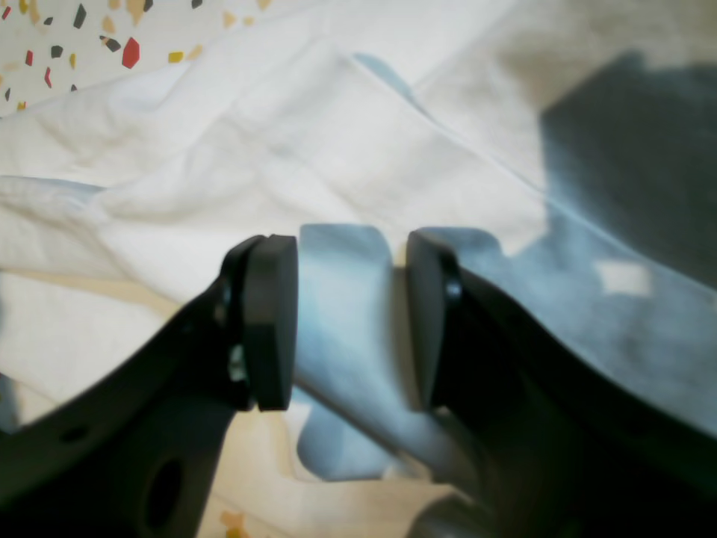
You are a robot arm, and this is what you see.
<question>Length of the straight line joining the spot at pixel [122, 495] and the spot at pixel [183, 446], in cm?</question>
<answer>The distance is about 1.4cm.</answer>
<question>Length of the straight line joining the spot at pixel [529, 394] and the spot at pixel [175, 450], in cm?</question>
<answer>The distance is about 5.8cm.</answer>
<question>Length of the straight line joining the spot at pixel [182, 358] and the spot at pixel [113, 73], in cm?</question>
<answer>The distance is about 19.3cm.</answer>
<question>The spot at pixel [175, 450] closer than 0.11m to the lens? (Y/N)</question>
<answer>Y</answer>
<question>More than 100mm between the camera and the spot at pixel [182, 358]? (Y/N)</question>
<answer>N</answer>
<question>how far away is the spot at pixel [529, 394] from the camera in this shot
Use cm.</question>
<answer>Estimated at 6.5cm.</answer>
